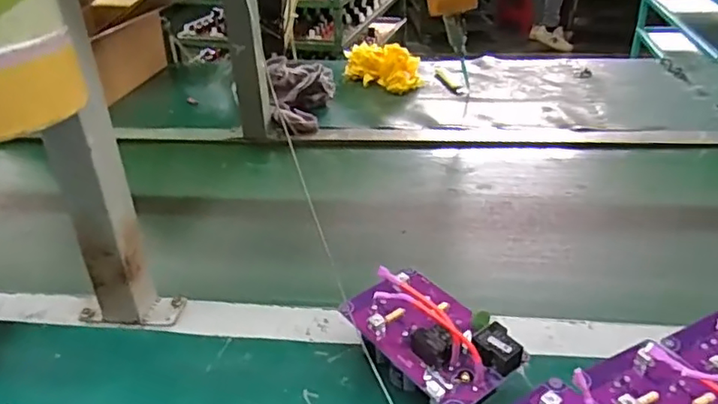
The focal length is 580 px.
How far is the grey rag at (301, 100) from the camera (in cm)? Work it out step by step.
Opposite edges: (299, 60), (299, 134)
Real size ≈ 13.0 cm
Size in the image = 134 - 60 = 74 px
Depth = focal length * real size / size in the image = 580 * 13.0 / 74 = 101.9 cm
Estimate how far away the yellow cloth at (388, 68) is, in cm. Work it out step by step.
Opposite edges: (343, 72), (420, 74)
Real size ≈ 15.5 cm
Size in the image = sqrt((420 - 343)^2 + (74 - 72)^2) = 77 px
Depth = focal length * real size / size in the image = 580 * 15.5 / 77 = 116.8 cm
